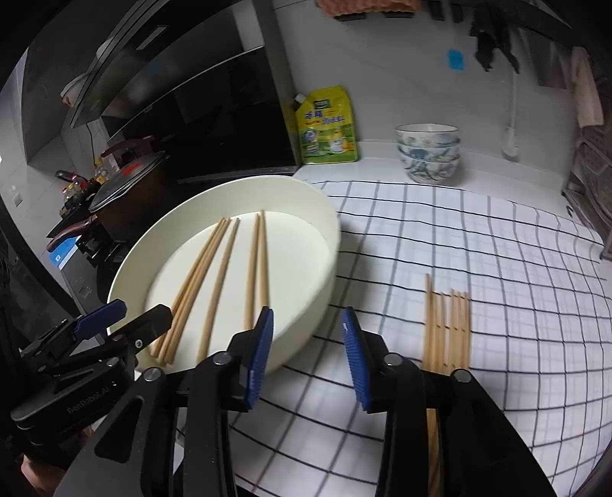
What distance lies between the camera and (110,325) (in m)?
0.147

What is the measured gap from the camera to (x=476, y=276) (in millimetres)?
224

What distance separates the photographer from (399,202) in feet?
1.088

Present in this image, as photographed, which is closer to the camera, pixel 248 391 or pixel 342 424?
pixel 248 391

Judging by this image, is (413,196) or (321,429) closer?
(321,429)

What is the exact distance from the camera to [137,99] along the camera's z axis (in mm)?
460

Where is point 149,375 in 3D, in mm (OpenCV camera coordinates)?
(-55, 40, 61)

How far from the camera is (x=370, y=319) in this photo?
221 mm

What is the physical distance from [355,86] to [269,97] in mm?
179

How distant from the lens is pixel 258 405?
18.0 centimetres

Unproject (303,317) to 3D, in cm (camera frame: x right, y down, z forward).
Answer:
(-0.2, 3.9, 16.1)

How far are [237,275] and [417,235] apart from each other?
23.3cm

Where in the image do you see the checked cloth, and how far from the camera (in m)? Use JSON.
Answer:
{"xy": [497, 268], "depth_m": 0.222}

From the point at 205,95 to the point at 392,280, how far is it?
0.558 m

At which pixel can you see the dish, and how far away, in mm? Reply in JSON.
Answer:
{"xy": [318, 291], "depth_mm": 161}

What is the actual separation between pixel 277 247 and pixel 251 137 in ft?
1.119

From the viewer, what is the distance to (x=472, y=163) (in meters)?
0.379

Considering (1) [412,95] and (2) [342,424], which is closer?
(2) [342,424]

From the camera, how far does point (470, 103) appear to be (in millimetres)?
299
